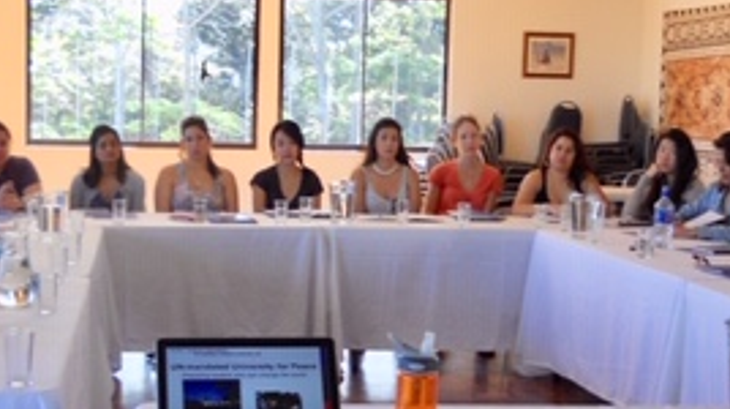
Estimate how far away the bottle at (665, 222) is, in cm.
640.8
